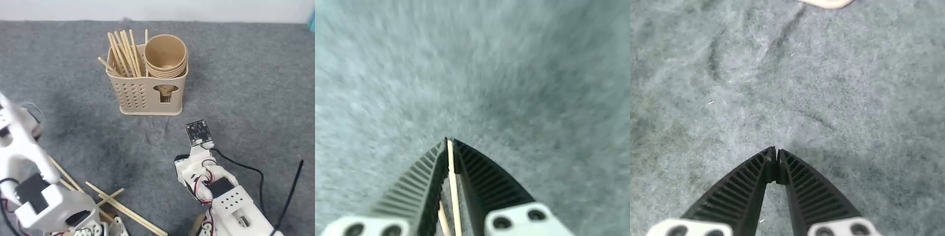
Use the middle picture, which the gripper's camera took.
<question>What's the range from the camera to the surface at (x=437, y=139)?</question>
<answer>roughly 16.5 centimetres</answer>
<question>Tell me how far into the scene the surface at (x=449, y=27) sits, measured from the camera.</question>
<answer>roughly 12.5 centimetres</answer>
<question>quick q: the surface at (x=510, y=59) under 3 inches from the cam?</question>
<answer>nope</answer>
